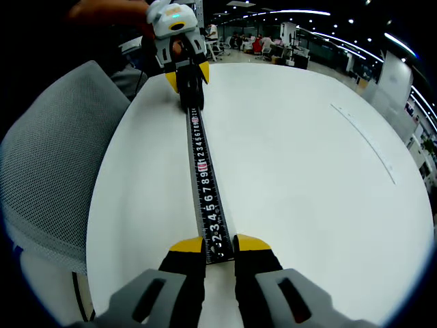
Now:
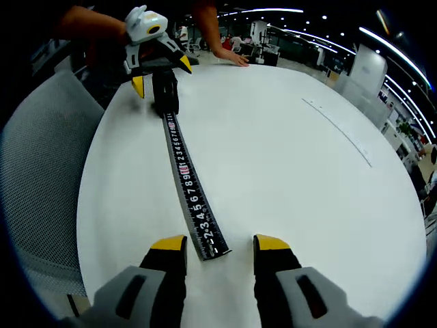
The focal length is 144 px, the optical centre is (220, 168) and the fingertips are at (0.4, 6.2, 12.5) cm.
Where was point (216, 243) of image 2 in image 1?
[223, 248]
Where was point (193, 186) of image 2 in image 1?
[209, 185]
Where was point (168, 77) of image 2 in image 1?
[193, 72]
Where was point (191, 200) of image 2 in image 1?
[205, 199]
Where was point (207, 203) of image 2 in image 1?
[220, 204]
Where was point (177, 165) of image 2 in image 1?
[196, 161]
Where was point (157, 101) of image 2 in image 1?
[181, 95]
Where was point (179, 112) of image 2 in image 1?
[204, 108]
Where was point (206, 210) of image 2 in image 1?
[218, 212]
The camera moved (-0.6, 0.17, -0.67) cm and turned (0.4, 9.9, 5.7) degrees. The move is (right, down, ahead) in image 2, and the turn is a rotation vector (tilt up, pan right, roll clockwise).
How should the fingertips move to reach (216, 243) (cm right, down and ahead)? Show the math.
In image 1: (223, 248)
Lens distortion: too large to triangulate
Depth ≈ 11.4 cm
Right of the camera ≈ -0.4 cm
Down from the camera ≈ 6.6 cm
From the fingertips = (right, down, depth) − fingertips = (-0.4, 6.6, 11.4) − (0.4, 6.2, 12.5) = (-0.8, 0.4, -1.1) cm
If I closed now, would that point be between the fingertips? yes
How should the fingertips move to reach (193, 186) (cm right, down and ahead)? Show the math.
In image 1: (209, 185)
Lens distortion: small
With the camera's turn undone = (209, 185) rotated by (-0.4, -9.9, -5.7) degrees = (185, 189)
Disparity in x = 185 − 193 = -8 px, too small to triangulate
Depth ≈ 15.1 cm
Right of the camera = (x − centre x) × depth ÷ focal length = (193 − 220) × 15.1 ÷ 144 = -2.8 cm
Down from the camera = (y − centre y) × depth ÷ focal length = (186 − 168) × 15.1 ÷ 144 = 1.9 cm
From the fingertips = (right, down, depth) − fingertips = (-2.8, 1.9, 15.1) − (0.4, 6.2, 12.5) = (-3.2, -4.3, 2.6) cm
If I closed now, would that point be between the fingertips? no
